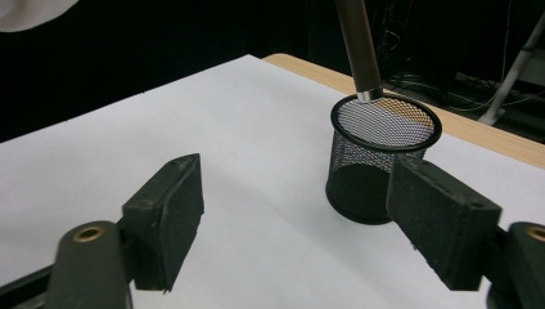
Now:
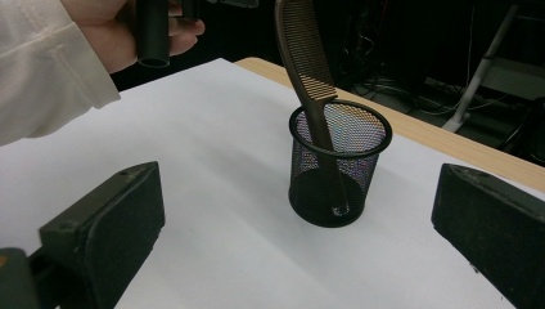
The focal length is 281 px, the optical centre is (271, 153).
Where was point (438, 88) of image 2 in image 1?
[469, 83]
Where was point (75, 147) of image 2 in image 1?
[114, 142]
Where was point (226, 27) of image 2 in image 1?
[250, 25]
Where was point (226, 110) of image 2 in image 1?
[257, 105]
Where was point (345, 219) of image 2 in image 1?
[384, 216]
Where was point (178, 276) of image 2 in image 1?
[218, 268]
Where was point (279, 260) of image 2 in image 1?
[318, 256]
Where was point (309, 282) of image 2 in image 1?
[350, 278]
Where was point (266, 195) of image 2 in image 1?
[302, 190]
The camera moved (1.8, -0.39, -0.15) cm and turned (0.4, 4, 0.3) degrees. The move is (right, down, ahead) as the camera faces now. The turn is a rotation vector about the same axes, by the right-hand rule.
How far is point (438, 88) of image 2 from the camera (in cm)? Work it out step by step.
In image 1: (469, 83)
Lens distortion: small
Without the rotation = (469, 83) rotated by (-0.4, -4, -0.3) degrees = (440, 87)
Parallax in x = 440 − 438 = 2 px, too small to triangulate
Depth by eye ≈ 184.6 cm
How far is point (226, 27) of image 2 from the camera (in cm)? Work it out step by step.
In image 1: (250, 25)
Lens distortion: small
Without the rotation = (250, 25) rotated by (-0.4, -4, -0.3) degrees = (230, 27)
Parallax in x = 230 − 226 = 4 px, too small to triangulate
Depth by eye ≈ 133.9 cm
